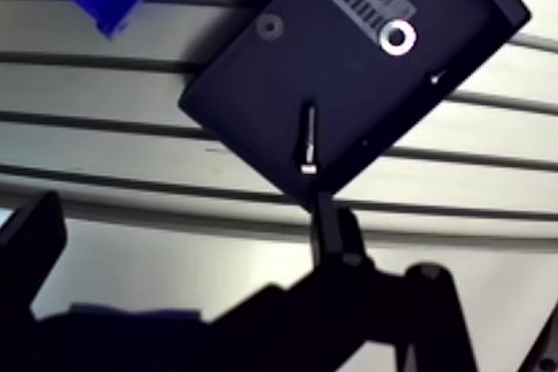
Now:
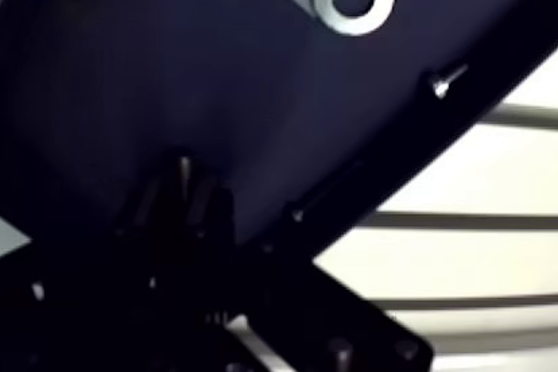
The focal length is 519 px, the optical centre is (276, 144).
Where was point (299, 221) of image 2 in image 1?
[365, 145]
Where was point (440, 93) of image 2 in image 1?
[434, 82]
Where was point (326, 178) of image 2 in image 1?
[378, 125]
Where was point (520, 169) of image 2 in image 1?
[477, 126]
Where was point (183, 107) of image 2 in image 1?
[313, 85]
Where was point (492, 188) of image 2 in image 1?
[462, 136]
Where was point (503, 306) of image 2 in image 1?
[473, 216]
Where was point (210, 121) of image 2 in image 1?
[325, 93]
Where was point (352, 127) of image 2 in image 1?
[392, 99]
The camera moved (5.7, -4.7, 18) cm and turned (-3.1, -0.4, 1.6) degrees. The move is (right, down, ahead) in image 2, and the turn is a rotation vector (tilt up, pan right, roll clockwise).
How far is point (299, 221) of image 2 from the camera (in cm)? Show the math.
Same point in image 1: (365, 145)
Lens distortion: small
With the camera's turn undone = (365, 145) rotated by (3.1, 0.4, -1.6) degrees = (368, 114)
Parallax in y = 114 - 221 = -107 px
Pixels from centre = 114 - 144 = -30 px
Depth = (focal length · move down - pixels from centre · move ahead) / parallax = (519 · (-4.7) - (-30) · 18) / (-107) = (-2439.3 - (-540)) / (-107) = -1899.3 / (-107) = 17.8 cm
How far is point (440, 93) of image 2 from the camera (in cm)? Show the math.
Same point in image 1: (434, 82)
Lens distortion: too large to triangulate
Estimated depth ≈ 15.6 cm
